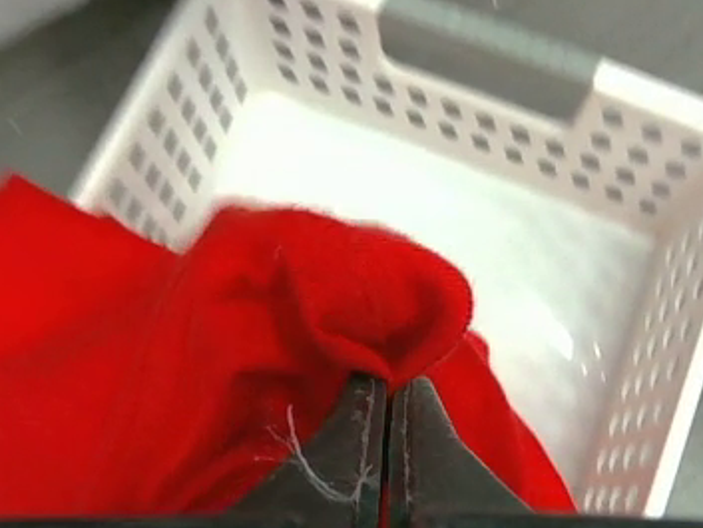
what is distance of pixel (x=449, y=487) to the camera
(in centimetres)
8.9 cm
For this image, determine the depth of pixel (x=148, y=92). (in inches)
10.7 in
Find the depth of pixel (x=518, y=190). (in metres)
0.338 m
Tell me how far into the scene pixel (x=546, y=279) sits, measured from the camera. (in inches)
12.8 in
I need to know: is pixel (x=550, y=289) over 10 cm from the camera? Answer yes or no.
Yes
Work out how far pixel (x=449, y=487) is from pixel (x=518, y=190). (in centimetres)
26.3 cm
